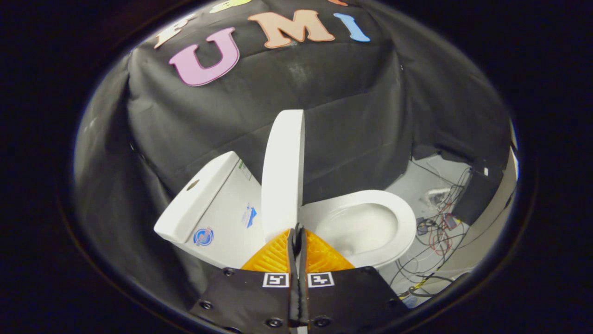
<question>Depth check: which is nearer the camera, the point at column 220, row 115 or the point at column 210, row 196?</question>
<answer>the point at column 210, row 196</answer>
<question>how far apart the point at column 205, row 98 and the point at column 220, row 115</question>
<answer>11.6 centimeters</answer>
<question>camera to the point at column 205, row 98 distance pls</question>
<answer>45.9 centimeters</answer>
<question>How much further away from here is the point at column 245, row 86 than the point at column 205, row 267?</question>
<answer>12.9 centimeters</answer>
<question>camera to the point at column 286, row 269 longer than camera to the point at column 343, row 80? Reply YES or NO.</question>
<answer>NO</answer>
